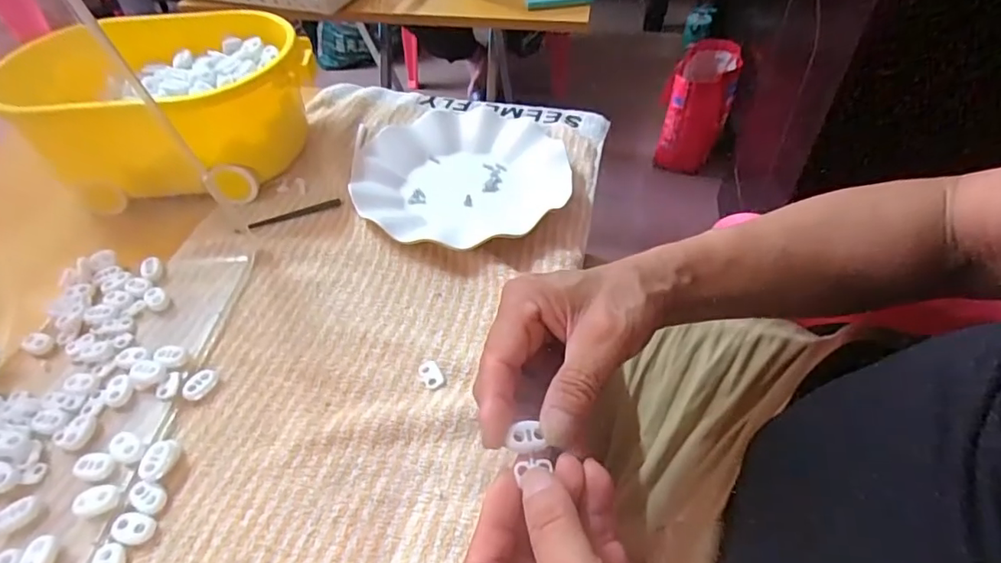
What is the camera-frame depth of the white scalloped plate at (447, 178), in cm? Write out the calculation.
Edges: (348, 185), (572, 172)
Actual size across the line of sight ≈ 19.7 cm
Size in pixels = sqrt((572 - 348)^2 + (185 - 172)^2) = 224 px
Focal length ≈ 550 px
Distance = focal length * actual size / size in pixels = 550 * 19.7 / 224 = 48.4 cm
